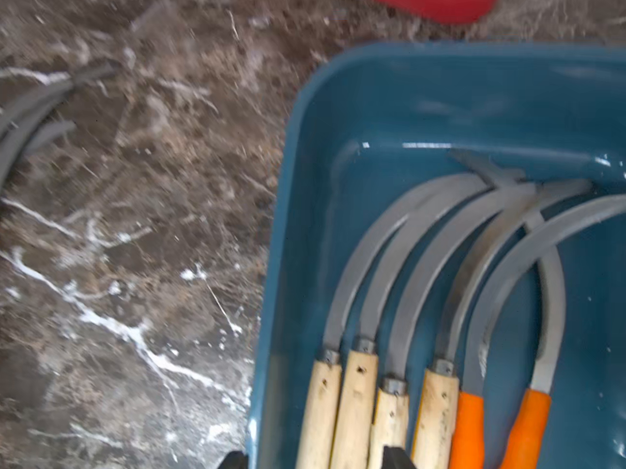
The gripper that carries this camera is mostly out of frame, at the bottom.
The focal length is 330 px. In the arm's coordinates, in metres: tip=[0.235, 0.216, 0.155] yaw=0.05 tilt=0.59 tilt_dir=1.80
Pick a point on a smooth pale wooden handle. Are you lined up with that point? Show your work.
Smooth pale wooden handle: pixel (353, 421)
Going straight down, the gripper lands at: (339, 385)
Gap right in the image ≈ 0.009 m
Gap up in the image ≈ -0.019 m
Image right, in the arm's axes = (cos(yaw), sin(yaw)) = (cos(0.05), sin(0.05)) = (0.999, 0.050)
Image up, in the arm's axes = (-sin(yaw), cos(yaw)) = (-0.050, 0.999)
Move = gap right × image right + gap up × image up = 0.009 × (0.999, 0.050) + (-0.019) × (-0.050, 0.999) = (0.010, -0.019) m
New position = tip + move = (0.235, 0.216) + (0.010, -0.019) = (0.245, 0.197) m
Distance to move = √(0.010² + (-0.019)²) = 0.021 m
Lined up (within 0.02 m)? 0.021 ≥ 0.02, so no
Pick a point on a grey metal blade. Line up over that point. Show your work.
Grey metal blade: pixel (605, 207)
Going straight down, the gripper lands at: (339, 385)
Gap right in the image ≈ 0.171 m
Gap up in the image ≈ 0.110 m
Image right, in the arm's axes = (cos(yaw), sin(yaw)) = (cos(0.05), sin(0.05)) = (0.999, 0.050)
Image up, in the arm's axes = (-sin(yaw), cos(yaw)) = (-0.050, 0.999)
Move = gap right × image right + gap up × image up = 0.171 × (0.999, 0.050) + 0.110 × (-0.050, 0.999) = (0.165, 0.118) m
New position = tip + move = (0.235, 0.216) + (0.165, 0.118) = (0.400, 0.334) m
Distance to move = √(0.165² + 0.118²) = 0.203 m
Already lined up (within 0.02 m)? 0.203 ≥ 0.02, so no
